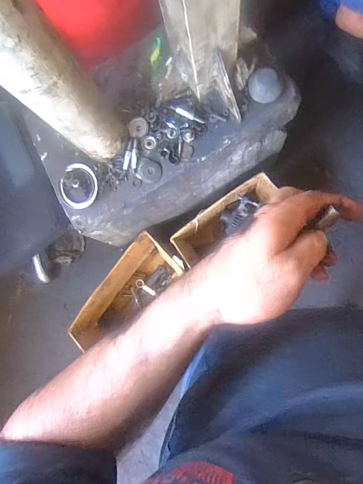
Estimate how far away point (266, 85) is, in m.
0.722
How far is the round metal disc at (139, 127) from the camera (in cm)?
76.5
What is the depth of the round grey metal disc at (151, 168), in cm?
77.3
